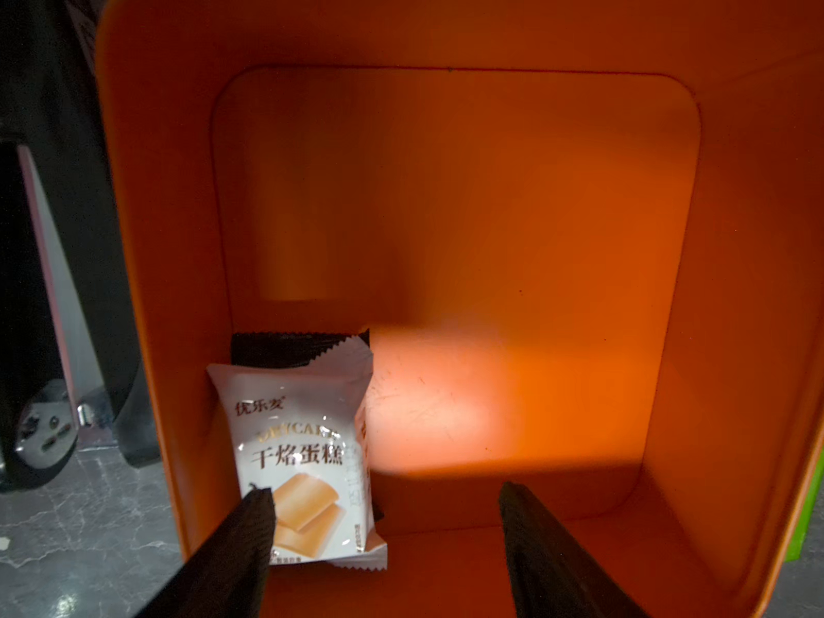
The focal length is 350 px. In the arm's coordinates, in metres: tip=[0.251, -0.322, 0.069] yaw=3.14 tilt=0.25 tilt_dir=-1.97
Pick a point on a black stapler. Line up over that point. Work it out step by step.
Black stapler: at (5, 267)
Going straight down, the gripper lands at: (375, 401)
Gap right in the picture ~ -0.111 m
Gap up in the picture ~ 0.059 m
Picture right, in the arm's axes = (cos(yaw), sin(yaw)) = (cos(3.14), sin(3.14)) = (-1.000, 0.002)
Picture up, in the arm's axes = (-sin(yaw), cos(yaw)) = (-0.002, -1.000)
Move = gap right * picture right + gap up * picture up = -0.111 * (-1.000, 0.002) + 0.059 * (-0.002, -1.000) = (0.111, -0.059) m
New position = tip + move = (0.251, -0.322) + (0.111, -0.059) = (0.362, -0.381) m
Distance to move = sqrt(0.111**2 + (-0.059)**2) = 0.126 m
Lined up before moving (within 0.02 m)? 0.126 >= 0.02, so no
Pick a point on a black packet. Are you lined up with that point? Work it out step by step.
Black packet: at (284, 348)
Going straight down, the gripper lands at: (375, 401)
Gap right in the picture ~ -0.035 m
Gap up in the picture ~ 0.025 m
Picture right, in the arm's axes = (cos(yaw), sin(yaw)) = (cos(3.14), sin(3.14)) = (-1.000, 0.002)
Picture up, in the arm's axes = (-sin(yaw), cos(yaw)) = (-0.002, -1.000)
Move = gap right * picture right + gap up * picture up = -0.035 * (-1.000, 0.002) + 0.025 * (-0.002, -1.000) = (0.035, -0.025) m
New position = tip + move = (0.251, -0.322) + (0.035, -0.025) = (0.286, -0.347) m
Distance to move = sqrt(0.035**2 + (-0.025)**2) = 0.043 m
Lined up (within 0.02 m)? 0.043 >= 0.02, so no
